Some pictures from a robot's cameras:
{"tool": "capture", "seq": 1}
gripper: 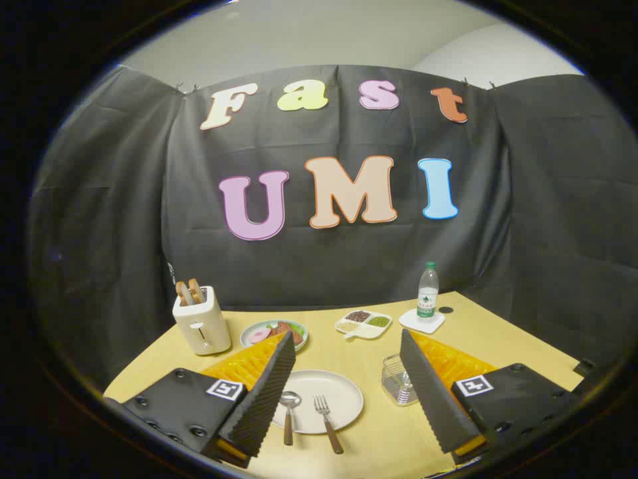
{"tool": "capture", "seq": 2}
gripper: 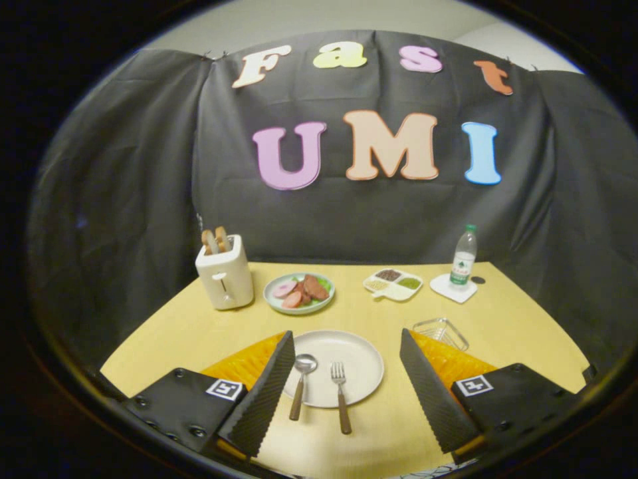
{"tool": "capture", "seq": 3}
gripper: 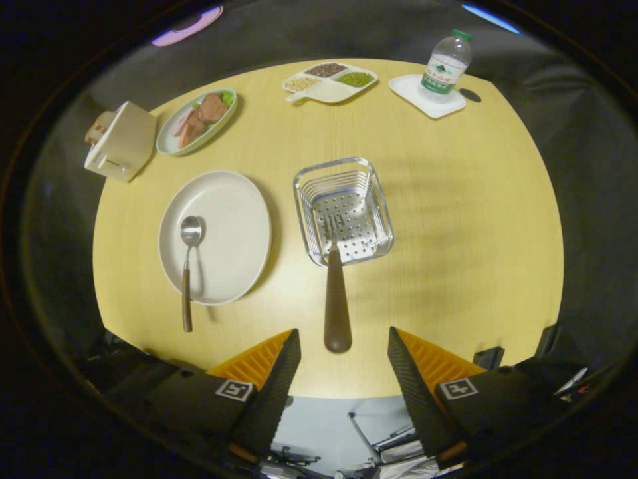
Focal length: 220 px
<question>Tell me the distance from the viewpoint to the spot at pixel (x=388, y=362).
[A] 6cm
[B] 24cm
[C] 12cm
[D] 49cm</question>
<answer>B</answer>
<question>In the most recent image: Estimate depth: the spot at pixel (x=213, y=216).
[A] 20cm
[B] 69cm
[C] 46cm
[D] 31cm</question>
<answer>D</answer>
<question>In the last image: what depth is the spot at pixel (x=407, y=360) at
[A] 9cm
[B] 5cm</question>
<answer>A</answer>
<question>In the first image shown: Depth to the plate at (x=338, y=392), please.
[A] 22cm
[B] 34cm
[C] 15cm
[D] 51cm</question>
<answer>B</answer>
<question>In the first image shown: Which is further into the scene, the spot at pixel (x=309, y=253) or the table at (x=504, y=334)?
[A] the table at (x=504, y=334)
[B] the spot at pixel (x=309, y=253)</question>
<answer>B</answer>
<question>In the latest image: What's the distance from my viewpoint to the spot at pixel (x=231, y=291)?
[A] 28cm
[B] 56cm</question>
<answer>A</answer>
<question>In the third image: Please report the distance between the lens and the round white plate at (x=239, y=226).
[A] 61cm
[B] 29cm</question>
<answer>B</answer>
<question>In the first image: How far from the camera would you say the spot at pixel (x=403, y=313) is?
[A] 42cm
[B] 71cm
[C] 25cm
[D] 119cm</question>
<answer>B</answer>
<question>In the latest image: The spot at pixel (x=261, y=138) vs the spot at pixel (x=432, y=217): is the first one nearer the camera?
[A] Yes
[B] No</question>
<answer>B</answer>
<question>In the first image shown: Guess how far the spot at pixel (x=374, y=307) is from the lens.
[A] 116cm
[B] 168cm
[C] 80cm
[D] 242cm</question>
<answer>C</answer>
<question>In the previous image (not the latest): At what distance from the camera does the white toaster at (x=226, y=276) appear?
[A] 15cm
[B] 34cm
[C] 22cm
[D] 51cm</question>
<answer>D</answer>
